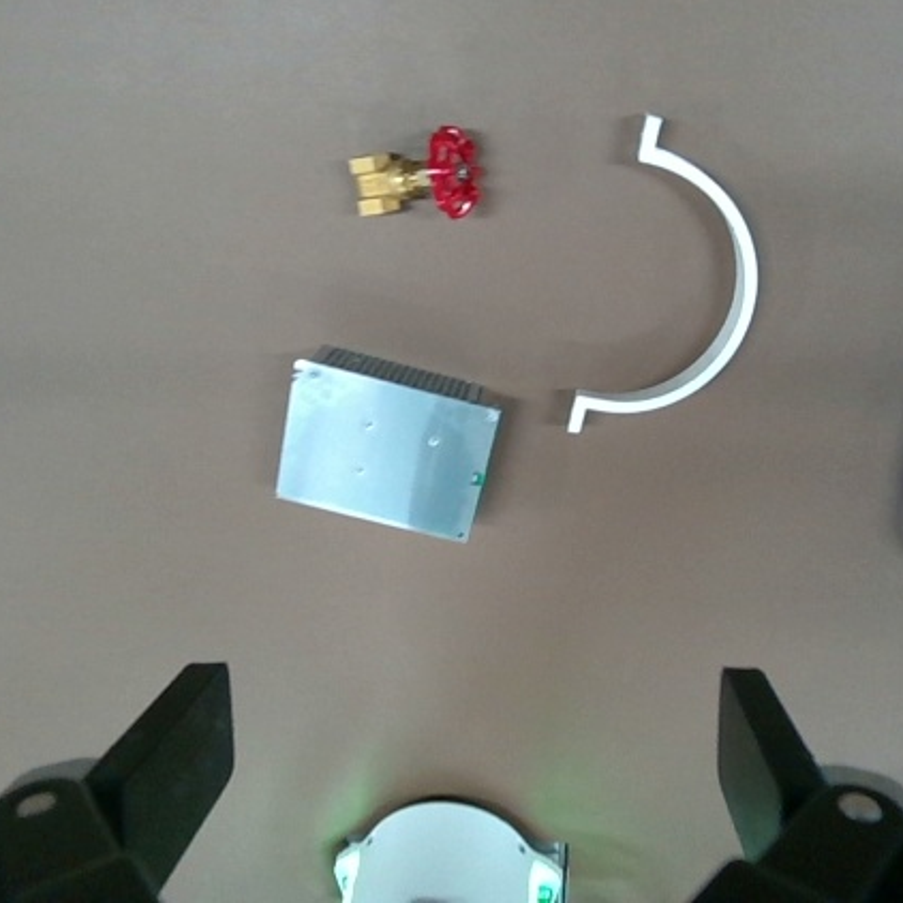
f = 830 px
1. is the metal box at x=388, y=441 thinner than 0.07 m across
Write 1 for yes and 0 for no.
0
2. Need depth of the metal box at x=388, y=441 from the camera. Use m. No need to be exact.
About 0.53 m
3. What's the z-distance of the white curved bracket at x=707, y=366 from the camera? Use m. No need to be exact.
About 0.52 m
